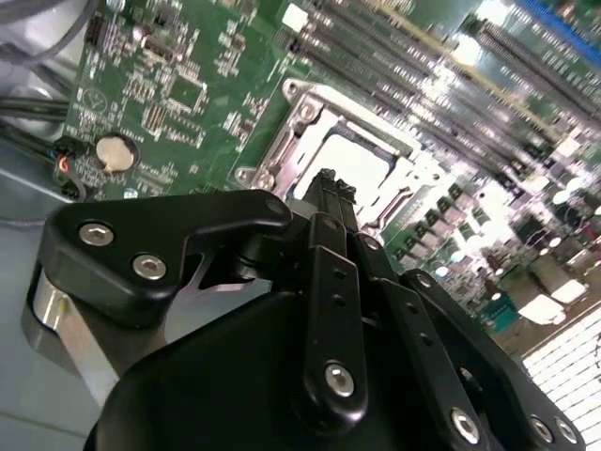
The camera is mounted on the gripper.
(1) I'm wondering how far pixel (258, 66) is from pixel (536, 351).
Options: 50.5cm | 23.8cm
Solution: 23.8cm
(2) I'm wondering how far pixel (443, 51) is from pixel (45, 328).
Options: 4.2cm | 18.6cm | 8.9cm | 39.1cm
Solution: 18.6cm
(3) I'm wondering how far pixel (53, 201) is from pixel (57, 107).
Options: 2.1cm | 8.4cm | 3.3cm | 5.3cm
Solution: 5.3cm
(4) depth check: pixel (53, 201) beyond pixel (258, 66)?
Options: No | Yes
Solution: Yes
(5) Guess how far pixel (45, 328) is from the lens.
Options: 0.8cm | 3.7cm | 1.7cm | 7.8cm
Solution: 7.8cm
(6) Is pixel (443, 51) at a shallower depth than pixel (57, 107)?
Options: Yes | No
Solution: Yes
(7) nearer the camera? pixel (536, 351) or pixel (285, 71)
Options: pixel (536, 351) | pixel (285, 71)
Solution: pixel (285, 71)
